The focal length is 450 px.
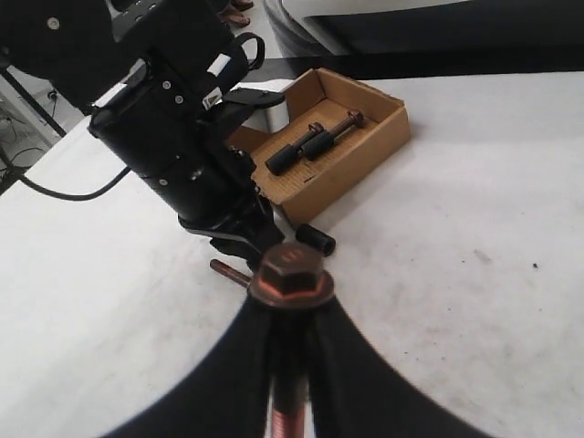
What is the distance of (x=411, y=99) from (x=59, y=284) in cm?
43.4

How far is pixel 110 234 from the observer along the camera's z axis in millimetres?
515

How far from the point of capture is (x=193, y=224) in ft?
1.081

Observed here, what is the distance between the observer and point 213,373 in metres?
0.076

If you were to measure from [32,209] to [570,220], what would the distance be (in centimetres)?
63.2

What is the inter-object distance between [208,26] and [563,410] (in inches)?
12.03

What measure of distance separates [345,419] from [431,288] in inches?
11.23

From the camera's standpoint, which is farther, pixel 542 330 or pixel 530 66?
pixel 530 66

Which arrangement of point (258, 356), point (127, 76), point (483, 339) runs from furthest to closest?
point (483, 339), point (127, 76), point (258, 356)

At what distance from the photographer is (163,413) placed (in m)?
0.064

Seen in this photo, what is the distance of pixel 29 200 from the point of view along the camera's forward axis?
63.6 cm

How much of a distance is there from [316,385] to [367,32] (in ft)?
1.677

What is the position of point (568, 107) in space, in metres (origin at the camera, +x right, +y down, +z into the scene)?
(0.248, -0.083, 0.403)

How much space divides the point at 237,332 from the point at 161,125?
0.685ft

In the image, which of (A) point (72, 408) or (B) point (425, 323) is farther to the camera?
(A) point (72, 408)

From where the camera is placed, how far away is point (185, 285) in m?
0.421

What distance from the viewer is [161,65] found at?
26.8 centimetres

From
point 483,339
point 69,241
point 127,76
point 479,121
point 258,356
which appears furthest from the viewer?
point 69,241

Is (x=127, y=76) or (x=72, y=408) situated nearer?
(x=127, y=76)

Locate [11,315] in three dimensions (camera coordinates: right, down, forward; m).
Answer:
(-0.302, 0.124, 0.481)

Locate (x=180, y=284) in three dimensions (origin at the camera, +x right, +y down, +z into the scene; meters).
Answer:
(-0.108, 0.081, 0.424)

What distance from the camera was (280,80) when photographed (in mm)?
615

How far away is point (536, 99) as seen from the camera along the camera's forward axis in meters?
0.424
